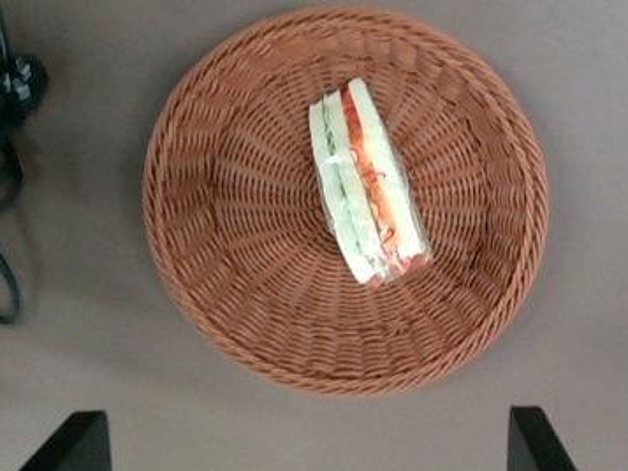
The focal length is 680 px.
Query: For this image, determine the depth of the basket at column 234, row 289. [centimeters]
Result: 56.1 cm.
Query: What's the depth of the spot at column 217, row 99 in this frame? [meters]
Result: 0.502 m.
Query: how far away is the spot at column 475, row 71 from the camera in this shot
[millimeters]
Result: 448 mm.
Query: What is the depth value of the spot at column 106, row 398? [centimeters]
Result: 63.9 cm.
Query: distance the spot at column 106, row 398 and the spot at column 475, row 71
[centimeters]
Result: 43.0 cm.
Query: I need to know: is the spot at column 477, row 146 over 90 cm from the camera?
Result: No.
